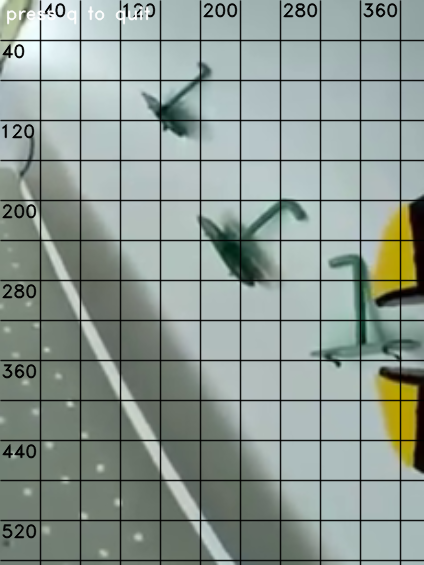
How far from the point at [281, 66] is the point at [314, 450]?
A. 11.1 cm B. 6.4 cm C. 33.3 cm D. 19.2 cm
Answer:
D
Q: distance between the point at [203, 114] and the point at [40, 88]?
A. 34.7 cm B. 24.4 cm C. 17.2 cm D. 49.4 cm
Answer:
A
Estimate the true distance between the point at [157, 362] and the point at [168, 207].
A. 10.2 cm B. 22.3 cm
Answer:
A
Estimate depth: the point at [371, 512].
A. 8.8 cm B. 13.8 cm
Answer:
B
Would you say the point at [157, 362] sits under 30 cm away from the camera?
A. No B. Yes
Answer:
B
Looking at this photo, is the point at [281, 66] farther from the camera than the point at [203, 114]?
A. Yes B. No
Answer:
B
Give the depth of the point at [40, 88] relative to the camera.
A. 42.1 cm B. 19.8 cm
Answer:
A
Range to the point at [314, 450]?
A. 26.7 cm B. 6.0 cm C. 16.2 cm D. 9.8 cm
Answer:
C
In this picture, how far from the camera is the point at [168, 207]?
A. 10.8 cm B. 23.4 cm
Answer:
B
